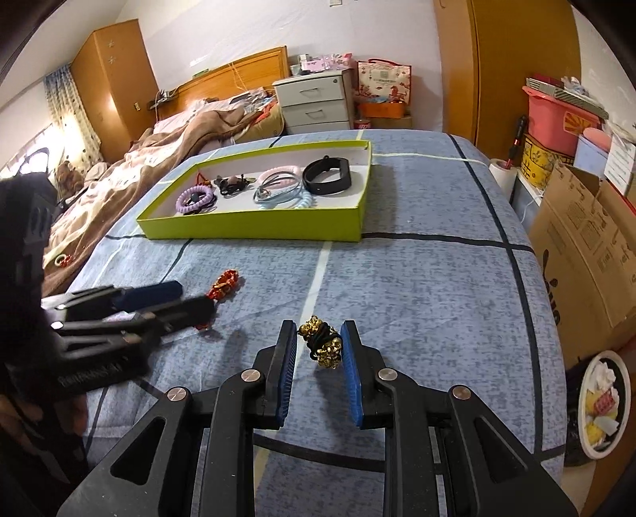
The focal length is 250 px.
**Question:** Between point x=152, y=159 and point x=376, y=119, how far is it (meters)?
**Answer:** 1.309 m

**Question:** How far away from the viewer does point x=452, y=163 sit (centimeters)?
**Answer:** 25.6 cm

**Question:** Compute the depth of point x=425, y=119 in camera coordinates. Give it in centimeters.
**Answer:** 138.0 cm

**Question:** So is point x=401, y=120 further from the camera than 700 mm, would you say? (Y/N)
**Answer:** Y

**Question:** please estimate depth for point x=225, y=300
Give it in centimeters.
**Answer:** 17.7 cm

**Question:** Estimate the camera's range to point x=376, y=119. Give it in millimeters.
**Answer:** 1314 mm

